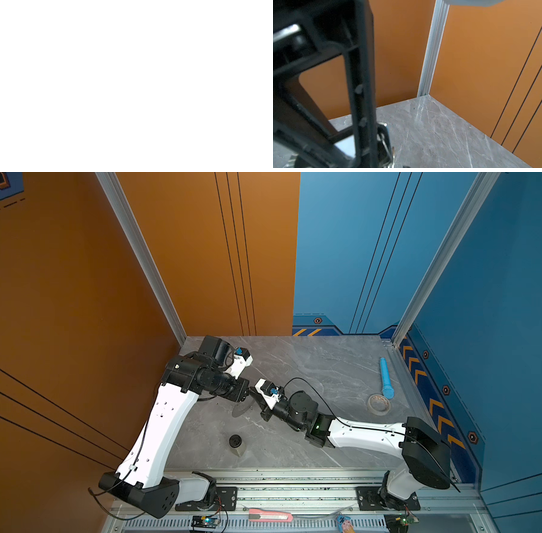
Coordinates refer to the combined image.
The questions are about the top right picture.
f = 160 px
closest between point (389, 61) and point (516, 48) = Point (516, 48)
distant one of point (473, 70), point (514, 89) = Point (473, 70)
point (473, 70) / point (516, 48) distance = 0.150 meters
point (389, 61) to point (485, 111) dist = 0.400 meters
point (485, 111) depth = 0.615 meters
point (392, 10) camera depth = 0.554 meters
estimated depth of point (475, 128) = 0.647 meters
